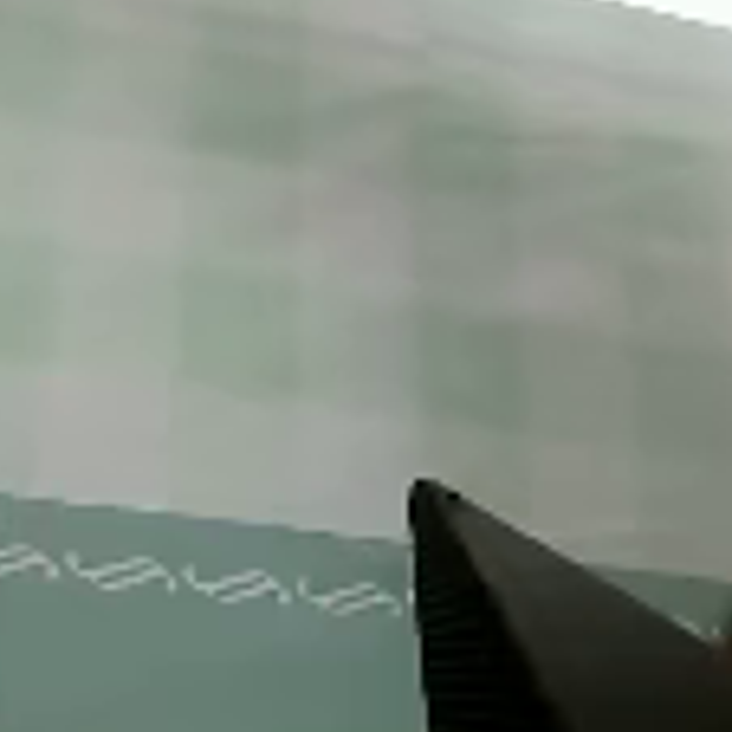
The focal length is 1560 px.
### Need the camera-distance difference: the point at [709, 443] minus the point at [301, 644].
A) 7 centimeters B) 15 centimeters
A) 7 centimeters

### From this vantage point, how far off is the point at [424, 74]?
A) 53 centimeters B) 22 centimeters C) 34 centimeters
A) 53 centimeters

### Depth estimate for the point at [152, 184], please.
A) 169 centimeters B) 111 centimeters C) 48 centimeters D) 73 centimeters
C) 48 centimeters

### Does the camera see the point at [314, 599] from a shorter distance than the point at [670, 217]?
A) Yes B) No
A) Yes

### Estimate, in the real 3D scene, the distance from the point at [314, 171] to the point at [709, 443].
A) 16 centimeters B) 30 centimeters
A) 16 centimeters

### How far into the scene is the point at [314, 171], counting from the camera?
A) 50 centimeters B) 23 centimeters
A) 50 centimeters

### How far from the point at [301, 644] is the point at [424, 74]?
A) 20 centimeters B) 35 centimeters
A) 20 centimeters

